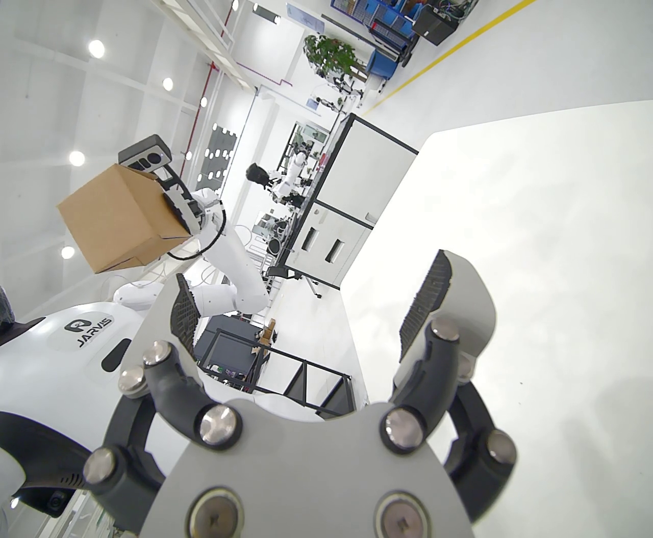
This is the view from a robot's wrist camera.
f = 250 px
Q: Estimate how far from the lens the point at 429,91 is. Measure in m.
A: ~2.75 m
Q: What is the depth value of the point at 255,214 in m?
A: ~5.97 m
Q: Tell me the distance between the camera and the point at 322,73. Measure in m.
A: ~5.18 m
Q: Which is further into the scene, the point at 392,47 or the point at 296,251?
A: The point at 392,47
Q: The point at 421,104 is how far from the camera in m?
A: ~2.84 m
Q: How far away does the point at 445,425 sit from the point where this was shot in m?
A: ~0.32 m
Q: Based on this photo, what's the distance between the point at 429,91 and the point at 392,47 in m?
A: ~2.20 m
